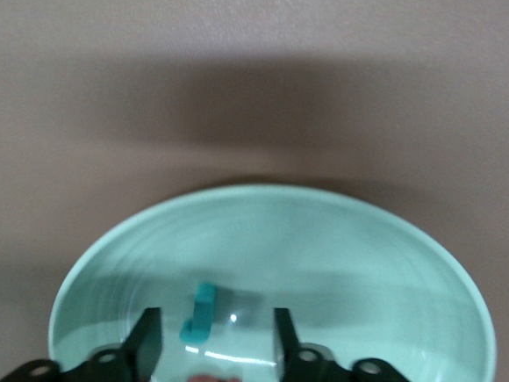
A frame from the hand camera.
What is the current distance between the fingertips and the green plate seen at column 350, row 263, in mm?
Around 70 millimetres
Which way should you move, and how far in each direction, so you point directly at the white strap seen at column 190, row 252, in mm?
This image doesn't seem to have a white strap in it.
